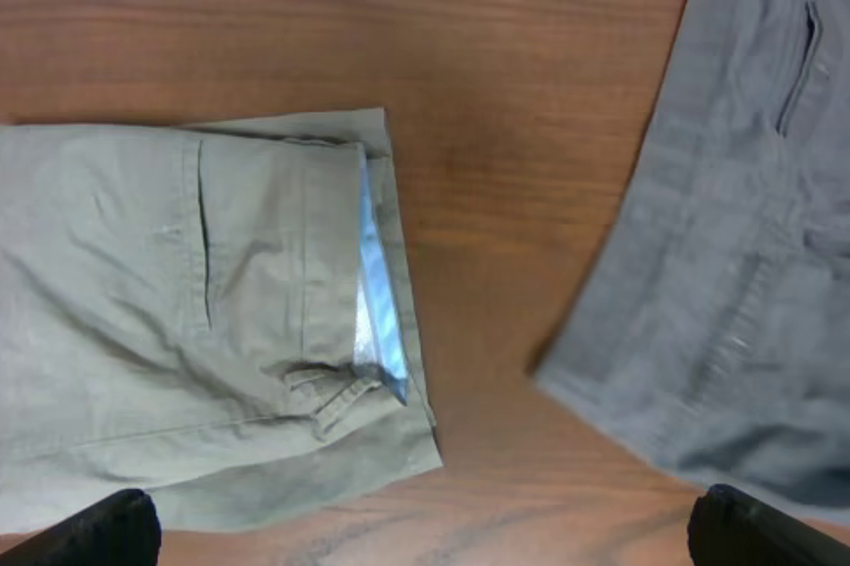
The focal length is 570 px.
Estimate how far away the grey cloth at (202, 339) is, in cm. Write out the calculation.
Real span ≈ 26.1 cm
Endpoints: (194, 130), (211, 529)
Span in pixels = √((211 - 194)² + (529 - 130)²) = 399 px
Depth = focal length × real span / span in pixels = 570 × 26.1 / 399 = 37.3 cm
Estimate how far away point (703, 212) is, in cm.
43.1
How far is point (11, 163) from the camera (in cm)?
38.3
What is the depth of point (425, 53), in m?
0.448
